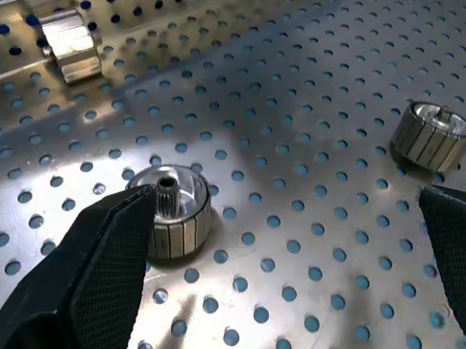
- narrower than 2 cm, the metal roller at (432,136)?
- Nope
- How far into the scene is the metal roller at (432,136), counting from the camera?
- 18.5 cm
